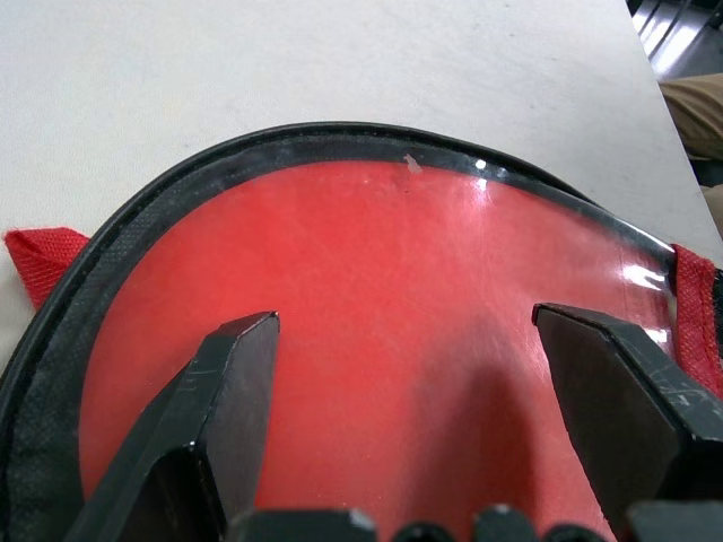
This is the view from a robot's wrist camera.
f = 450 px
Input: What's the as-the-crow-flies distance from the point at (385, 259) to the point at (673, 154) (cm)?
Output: 15.9 cm.
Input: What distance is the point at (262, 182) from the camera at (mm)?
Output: 133 mm.
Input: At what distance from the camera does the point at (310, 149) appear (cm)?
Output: 14.4 cm.
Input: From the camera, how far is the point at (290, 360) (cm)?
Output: 10.6 cm.
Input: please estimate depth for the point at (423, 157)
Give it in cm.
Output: 15.4 cm.
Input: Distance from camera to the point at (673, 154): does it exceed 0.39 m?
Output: No.
